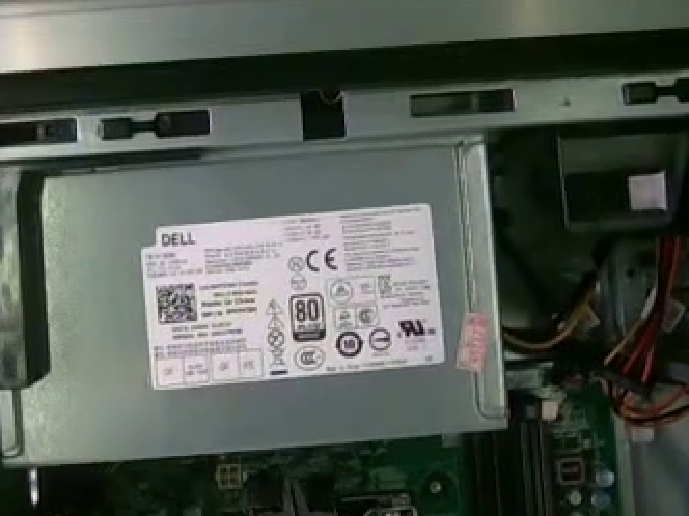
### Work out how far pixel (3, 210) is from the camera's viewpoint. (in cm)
Roughly 19.8 cm from the viewpoint.

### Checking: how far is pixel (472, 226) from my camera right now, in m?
Roughly 0.225 m.

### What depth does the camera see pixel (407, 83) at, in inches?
The camera is 8.3 in from pixel (407, 83).

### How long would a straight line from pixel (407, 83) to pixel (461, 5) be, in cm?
~19.2 cm

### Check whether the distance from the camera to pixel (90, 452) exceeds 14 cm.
yes

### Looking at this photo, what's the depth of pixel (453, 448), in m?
That's 0.373 m.

